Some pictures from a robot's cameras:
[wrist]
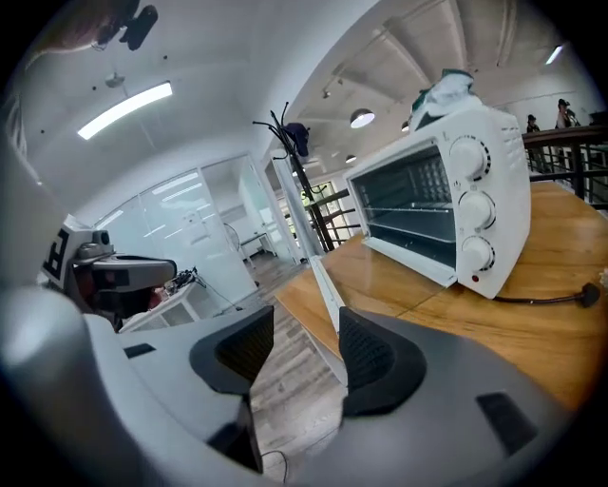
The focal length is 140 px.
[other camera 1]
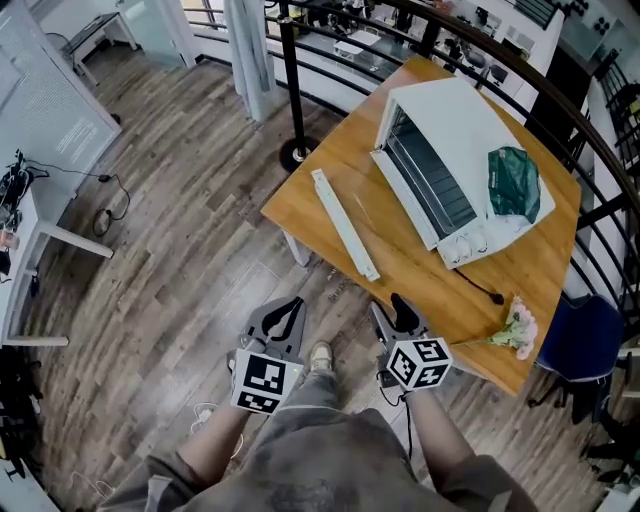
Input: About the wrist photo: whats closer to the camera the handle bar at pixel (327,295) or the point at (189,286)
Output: handle bar at pixel (327,295)
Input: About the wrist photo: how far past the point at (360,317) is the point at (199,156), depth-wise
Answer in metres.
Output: 1.80
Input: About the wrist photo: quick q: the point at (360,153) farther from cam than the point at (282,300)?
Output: yes
